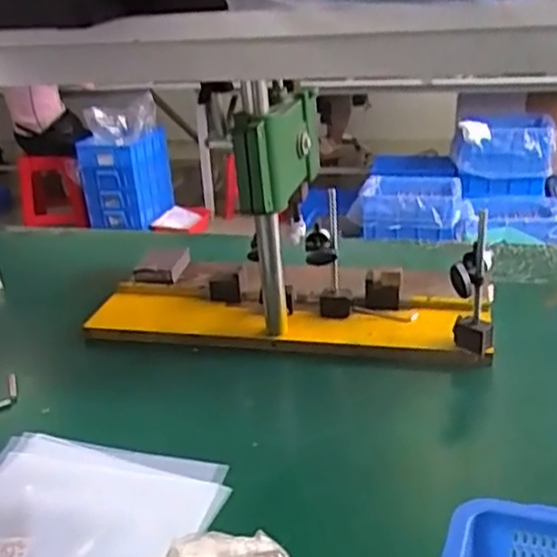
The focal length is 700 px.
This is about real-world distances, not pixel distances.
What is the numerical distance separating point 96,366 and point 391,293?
1.527ft

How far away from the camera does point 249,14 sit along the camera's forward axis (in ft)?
1.797

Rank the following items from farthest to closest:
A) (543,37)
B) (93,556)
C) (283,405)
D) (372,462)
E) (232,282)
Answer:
(232,282), (283,405), (372,462), (93,556), (543,37)

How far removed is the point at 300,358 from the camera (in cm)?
100.0

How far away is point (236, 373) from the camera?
100.1 centimetres

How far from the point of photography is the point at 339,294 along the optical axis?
1058mm

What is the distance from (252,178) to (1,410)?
0.457m

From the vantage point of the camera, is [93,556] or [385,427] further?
[385,427]

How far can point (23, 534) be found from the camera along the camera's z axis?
708 millimetres

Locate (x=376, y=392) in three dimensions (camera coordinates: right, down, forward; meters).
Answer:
(0.128, 0.148, 0.901)

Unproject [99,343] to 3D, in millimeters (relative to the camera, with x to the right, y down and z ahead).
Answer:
(-279, 102, 1087)

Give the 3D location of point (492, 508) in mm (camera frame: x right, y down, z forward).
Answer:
(173, 186, 558)

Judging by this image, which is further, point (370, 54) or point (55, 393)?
point (55, 393)

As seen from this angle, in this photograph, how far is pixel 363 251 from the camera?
135.1 centimetres

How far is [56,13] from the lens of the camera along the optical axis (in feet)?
1.572

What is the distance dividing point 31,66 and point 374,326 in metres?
0.632

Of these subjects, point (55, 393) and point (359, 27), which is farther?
point (55, 393)

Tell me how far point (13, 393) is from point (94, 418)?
133 mm

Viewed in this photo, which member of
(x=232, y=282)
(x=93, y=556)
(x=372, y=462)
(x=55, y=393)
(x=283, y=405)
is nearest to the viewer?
(x=93, y=556)

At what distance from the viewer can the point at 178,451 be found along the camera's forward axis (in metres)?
0.824

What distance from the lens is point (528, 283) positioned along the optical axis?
118.6cm

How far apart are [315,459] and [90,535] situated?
25.1 centimetres

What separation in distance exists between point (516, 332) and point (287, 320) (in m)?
0.341
